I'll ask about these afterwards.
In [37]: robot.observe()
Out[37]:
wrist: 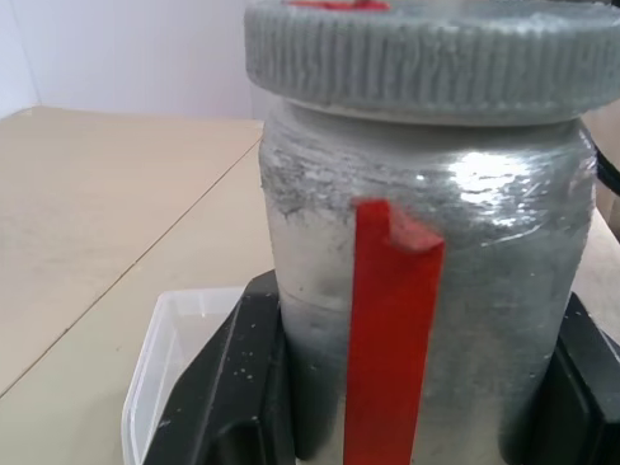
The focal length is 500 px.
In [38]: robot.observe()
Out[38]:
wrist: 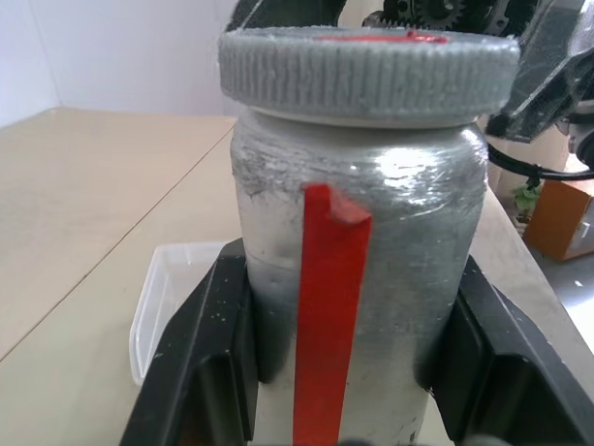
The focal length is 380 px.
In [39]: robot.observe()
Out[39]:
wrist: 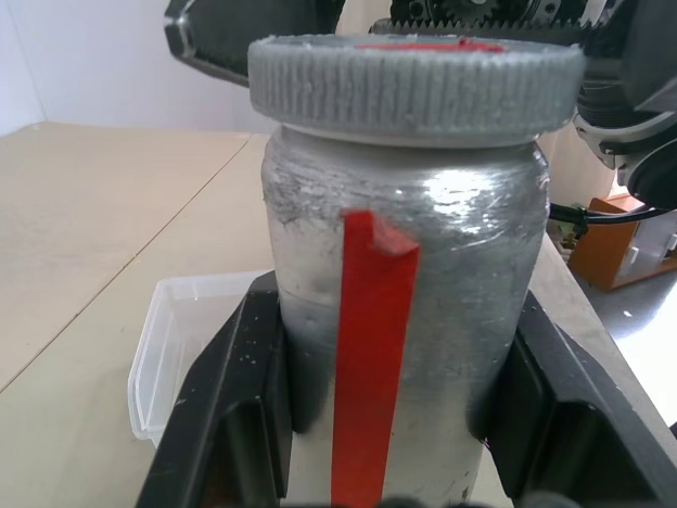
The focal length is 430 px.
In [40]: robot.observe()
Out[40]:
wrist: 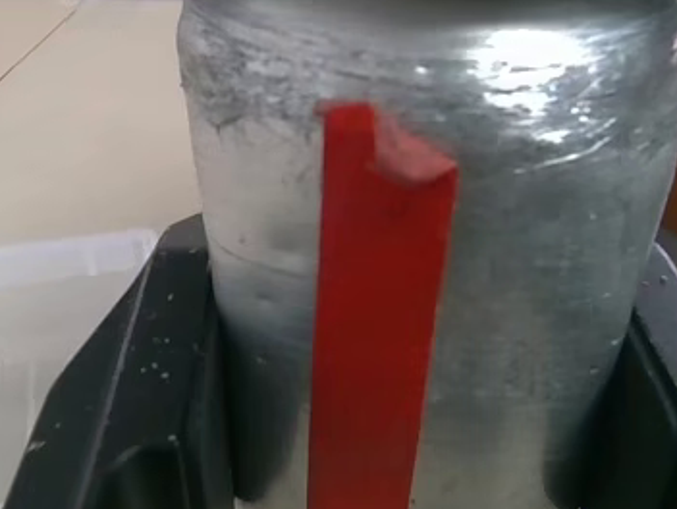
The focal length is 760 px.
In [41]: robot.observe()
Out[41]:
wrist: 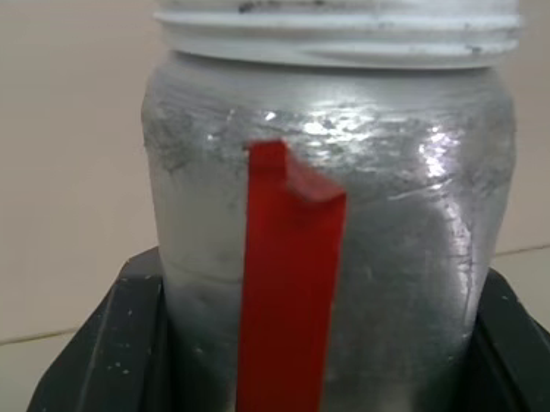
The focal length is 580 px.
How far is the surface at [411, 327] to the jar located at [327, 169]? about 0.020 m
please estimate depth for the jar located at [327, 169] about 0.057 m
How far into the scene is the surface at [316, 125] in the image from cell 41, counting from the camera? about 0.057 m
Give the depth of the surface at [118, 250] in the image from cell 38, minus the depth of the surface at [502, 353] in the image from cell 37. 0.302 m
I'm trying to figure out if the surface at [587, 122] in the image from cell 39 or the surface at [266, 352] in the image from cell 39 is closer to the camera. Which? the surface at [266, 352] in the image from cell 39
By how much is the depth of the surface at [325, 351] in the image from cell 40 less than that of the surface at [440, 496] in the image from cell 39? 0.020 m
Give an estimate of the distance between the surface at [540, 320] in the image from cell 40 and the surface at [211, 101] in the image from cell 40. about 0.032 m
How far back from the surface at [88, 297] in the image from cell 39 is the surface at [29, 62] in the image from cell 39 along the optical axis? about 0.402 m
